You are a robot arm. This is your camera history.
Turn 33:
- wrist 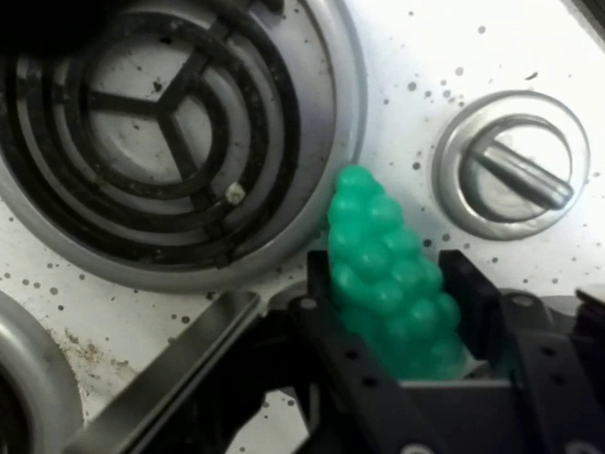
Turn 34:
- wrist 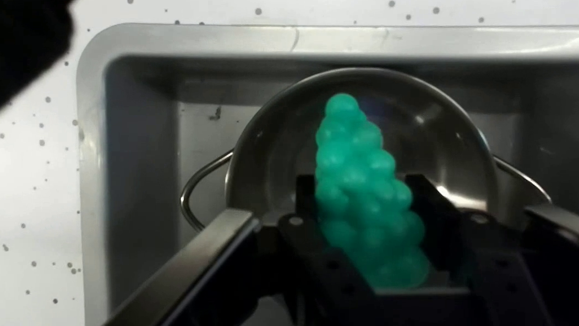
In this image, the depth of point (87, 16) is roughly 0.206 meters.
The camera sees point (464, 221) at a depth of 0.125 meters.
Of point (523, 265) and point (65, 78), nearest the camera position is point (523, 265).
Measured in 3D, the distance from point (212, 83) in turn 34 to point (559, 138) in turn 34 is 0.187 meters.
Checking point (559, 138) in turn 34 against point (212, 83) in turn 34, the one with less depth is point (559, 138) in turn 34.
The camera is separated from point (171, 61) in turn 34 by 0.198 meters.
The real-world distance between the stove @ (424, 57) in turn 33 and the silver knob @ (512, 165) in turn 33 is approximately 0.047 meters.
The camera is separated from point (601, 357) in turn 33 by 0.113 meters.
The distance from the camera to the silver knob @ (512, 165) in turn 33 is 0.154 meters.
